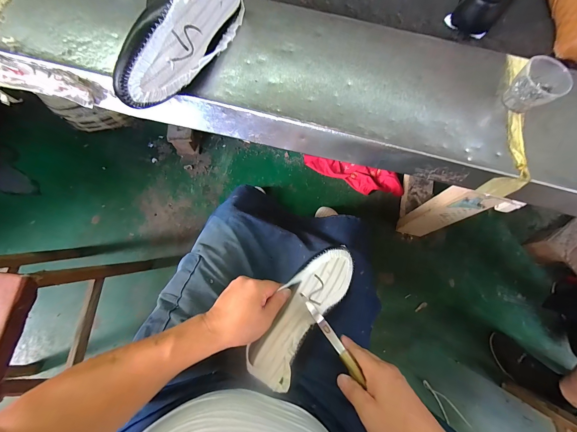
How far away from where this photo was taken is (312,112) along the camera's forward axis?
38.4 centimetres

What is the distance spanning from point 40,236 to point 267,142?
112.0 centimetres

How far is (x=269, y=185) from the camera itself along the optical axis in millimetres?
1087

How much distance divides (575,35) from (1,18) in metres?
0.96

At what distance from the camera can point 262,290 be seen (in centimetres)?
35.4

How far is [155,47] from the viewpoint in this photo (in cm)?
30.9

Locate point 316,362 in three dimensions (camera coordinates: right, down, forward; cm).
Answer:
(4.3, 22.9, 41.0)

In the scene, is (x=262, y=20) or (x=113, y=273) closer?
(x=262, y=20)

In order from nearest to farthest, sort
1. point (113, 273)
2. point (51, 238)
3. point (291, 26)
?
point (291, 26) → point (113, 273) → point (51, 238)

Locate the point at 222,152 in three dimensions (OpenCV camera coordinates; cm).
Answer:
(-28.9, -27.5, 114.0)

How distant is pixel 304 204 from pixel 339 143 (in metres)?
0.69

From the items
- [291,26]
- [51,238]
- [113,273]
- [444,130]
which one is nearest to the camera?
[444,130]

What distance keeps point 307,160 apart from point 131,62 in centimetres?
86.7

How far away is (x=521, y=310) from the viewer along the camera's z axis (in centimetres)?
97.2

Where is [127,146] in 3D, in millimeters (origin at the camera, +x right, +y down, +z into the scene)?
(-680, -295, 1105)

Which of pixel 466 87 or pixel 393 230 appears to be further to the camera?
pixel 393 230

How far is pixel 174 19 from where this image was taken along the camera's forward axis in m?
0.31

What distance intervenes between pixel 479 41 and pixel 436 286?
0.80 m

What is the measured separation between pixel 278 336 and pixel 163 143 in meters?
1.05

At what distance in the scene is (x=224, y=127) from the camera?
0.39 meters

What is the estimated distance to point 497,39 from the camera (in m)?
0.49

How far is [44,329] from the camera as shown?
90.1 cm
